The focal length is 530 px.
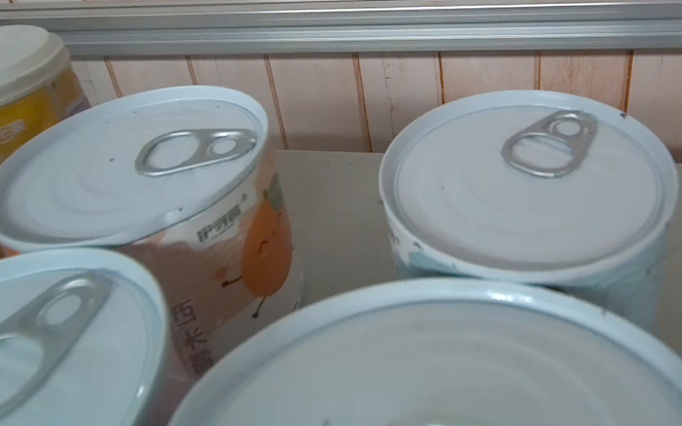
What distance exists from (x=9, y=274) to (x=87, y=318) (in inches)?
1.12

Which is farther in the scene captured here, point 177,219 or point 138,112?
point 138,112

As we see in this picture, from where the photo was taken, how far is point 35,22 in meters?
0.419

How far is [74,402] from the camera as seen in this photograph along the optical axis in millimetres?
109

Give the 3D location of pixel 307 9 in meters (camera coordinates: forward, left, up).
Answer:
(0.352, 0.023, 0.130)

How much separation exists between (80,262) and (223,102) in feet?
0.222

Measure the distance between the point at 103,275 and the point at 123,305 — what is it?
0.012 meters

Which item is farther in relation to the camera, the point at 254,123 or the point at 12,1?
the point at 12,1

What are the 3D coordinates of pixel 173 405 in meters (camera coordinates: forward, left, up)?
(0.112, 0.028, -0.031)

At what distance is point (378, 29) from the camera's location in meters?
0.345

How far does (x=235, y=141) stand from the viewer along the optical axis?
16.7cm

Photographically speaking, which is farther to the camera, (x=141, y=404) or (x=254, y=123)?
(x=254, y=123)

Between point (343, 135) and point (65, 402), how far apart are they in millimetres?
353

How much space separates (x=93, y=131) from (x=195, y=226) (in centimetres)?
6.1

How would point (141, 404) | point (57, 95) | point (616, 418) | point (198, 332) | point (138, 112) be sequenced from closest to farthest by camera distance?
point (616, 418) → point (141, 404) → point (198, 332) → point (138, 112) → point (57, 95)

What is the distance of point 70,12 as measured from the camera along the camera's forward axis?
1.366ft

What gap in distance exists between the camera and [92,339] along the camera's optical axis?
11.9cm

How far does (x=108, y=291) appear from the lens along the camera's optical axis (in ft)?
0.420

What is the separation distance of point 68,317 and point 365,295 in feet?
0.202

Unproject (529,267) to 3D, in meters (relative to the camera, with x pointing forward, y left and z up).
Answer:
(0.106, -0.038, -0.010)

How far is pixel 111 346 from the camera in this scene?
117 mm

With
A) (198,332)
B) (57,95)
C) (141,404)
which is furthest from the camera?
(57,95)

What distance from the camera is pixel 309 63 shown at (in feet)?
1.362
